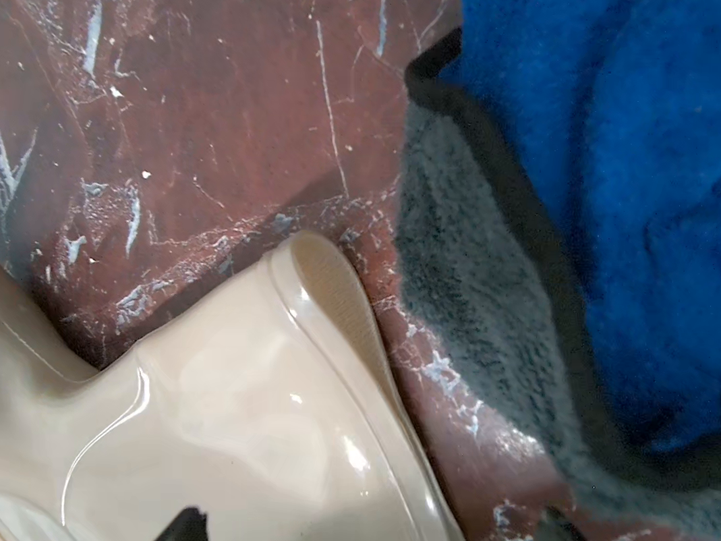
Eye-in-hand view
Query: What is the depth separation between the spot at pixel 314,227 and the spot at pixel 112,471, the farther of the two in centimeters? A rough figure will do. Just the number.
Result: 4
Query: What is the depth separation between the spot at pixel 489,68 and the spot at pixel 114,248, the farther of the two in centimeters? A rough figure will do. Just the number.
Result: 14
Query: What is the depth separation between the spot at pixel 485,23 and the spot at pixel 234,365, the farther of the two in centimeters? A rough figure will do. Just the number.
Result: 7
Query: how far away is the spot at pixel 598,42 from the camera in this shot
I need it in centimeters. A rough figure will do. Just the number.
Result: 9
